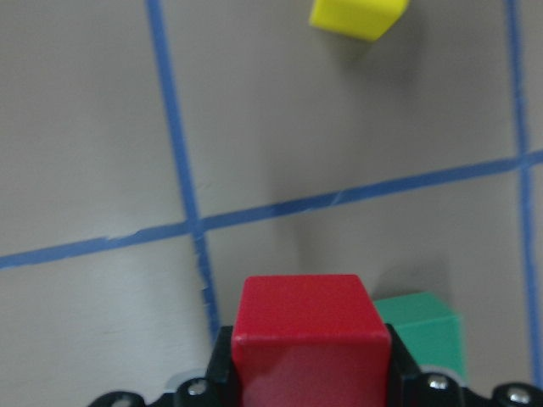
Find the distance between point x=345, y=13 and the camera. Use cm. It's about 25.6 centimeters away.
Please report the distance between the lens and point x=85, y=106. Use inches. Estimated at 11.0 inches.
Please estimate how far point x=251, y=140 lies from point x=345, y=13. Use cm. Just about 10.5 centimeters.
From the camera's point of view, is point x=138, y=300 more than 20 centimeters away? yes
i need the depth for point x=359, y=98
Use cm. It's roughly 29.1 centimeters from the lens.
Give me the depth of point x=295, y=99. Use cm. About 28.6 centimeters.
